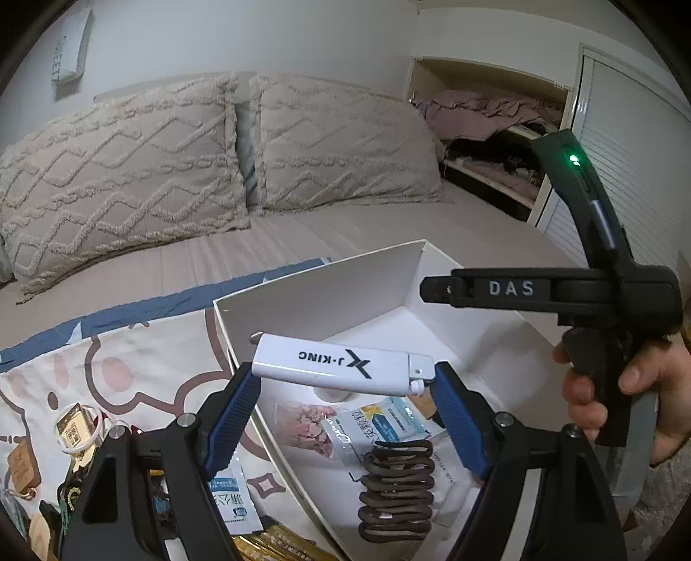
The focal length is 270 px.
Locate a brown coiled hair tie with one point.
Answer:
(397, 487)

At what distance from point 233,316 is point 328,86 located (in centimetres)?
68.4

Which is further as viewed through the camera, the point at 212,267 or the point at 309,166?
the point at 309,166

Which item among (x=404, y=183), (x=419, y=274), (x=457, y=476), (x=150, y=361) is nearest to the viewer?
(x=457, y=476)

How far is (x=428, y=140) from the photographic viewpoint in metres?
0.80

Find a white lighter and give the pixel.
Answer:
[343,365]

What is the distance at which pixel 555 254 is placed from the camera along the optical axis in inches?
26.08

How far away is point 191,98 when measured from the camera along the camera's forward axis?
1.233 feet

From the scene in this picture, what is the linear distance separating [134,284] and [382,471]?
0.48 m

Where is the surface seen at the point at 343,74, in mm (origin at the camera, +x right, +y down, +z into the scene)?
(2, -944, 839)

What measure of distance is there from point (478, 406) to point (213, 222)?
595 millimetres

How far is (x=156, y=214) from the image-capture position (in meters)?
0.43

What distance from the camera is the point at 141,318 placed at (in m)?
0.27

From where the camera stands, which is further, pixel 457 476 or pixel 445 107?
pixel 445 107

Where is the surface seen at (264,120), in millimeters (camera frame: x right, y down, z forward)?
(-181, -409, 498)

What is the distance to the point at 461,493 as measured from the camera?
19.1 cm

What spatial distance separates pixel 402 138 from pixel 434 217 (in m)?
0.29

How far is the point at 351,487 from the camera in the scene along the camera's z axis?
0.20 metres

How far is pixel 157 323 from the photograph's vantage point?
0.841 ft
